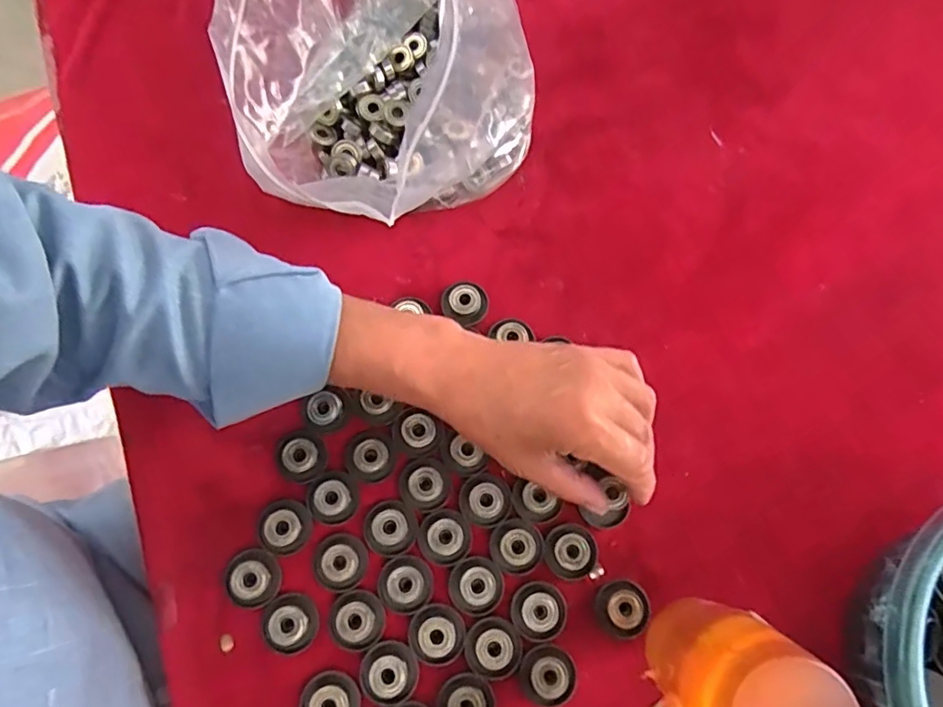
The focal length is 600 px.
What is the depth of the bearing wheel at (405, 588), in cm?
35.9
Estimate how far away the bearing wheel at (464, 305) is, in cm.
41.5
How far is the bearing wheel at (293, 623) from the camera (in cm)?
35.0
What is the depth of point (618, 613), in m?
0.35
